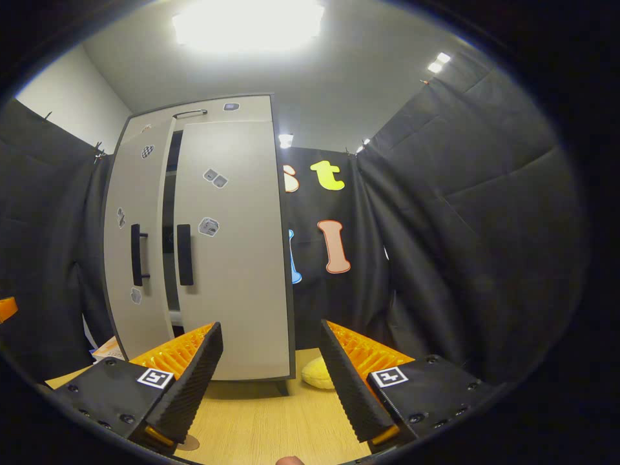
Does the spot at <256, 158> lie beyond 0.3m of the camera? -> yes
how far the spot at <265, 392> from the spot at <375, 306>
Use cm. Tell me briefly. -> The estimated distance from the spot at <375, 306> to the spot at <265, 392> is 75.4cm.
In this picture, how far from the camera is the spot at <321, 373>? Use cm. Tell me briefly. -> The spot at <321, 373> has a depth from the camera of 49.9cm.
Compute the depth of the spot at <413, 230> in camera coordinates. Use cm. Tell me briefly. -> The range from the camera to the spot at <413, 230> is 93.4cm.
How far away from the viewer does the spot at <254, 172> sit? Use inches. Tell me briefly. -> Along the camera's viewing axis, the spot at <254, 172> is 17.1in out.
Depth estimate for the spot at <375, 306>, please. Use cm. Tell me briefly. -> The distance from the camera to the spot at <375, 306> is 101.8cm.
